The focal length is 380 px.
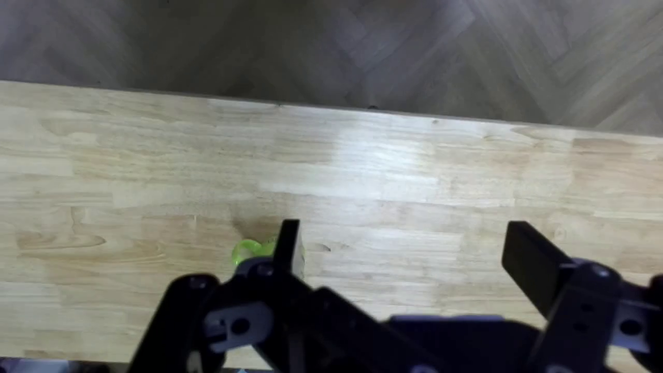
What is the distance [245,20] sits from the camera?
1.176 m

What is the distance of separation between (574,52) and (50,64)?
5.489 ft

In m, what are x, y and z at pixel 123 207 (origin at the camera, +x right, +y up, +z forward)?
(-0.335, -0.030, 0.606)

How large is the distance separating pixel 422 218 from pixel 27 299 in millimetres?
702

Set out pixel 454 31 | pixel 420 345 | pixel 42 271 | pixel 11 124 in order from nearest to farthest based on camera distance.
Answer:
pixel 420 345
pixel 11 124
pixel 42 271
pixel 454 31

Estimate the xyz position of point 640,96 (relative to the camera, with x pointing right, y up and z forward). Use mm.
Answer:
(1015, 305, 1259)

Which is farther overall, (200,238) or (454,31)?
(454,31)

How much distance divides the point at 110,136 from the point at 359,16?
0.863 metres

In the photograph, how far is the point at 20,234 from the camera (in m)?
0.621

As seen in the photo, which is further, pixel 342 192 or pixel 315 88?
pixel 315 88

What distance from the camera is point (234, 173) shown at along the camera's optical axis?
0.589 meters

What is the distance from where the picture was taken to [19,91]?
21.11 inches

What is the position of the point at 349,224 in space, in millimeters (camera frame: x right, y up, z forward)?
(27, -58, 625)

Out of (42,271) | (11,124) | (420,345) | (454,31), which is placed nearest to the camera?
(420,345)

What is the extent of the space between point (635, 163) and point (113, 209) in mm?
828

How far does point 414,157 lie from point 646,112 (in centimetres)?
117.8

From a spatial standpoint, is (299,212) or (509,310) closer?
(299,212)

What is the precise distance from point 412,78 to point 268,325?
3.997ft

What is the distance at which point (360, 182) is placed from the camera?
1.965ft

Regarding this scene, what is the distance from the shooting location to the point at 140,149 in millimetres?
571

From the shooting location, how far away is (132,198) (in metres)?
0.600

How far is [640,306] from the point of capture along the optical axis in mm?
110

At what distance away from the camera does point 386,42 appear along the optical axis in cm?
119.8
